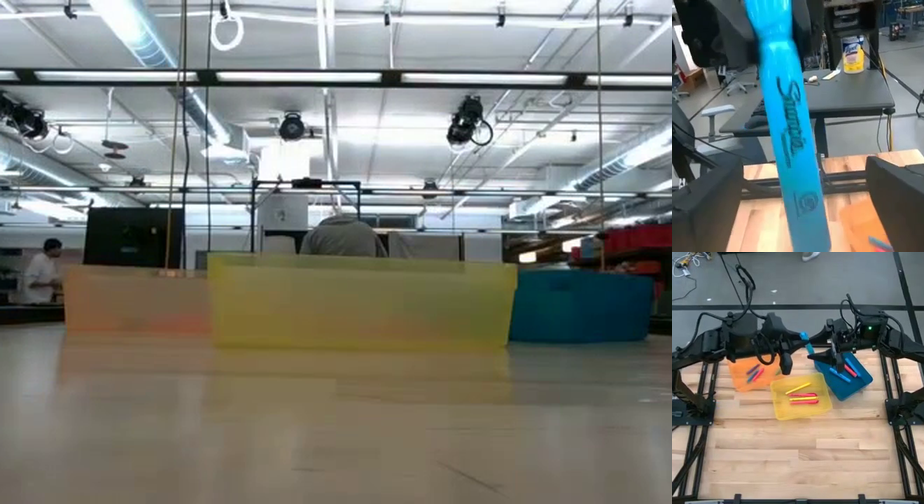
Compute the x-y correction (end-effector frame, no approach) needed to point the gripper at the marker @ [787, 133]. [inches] 0.4 to the left, 0.9 up
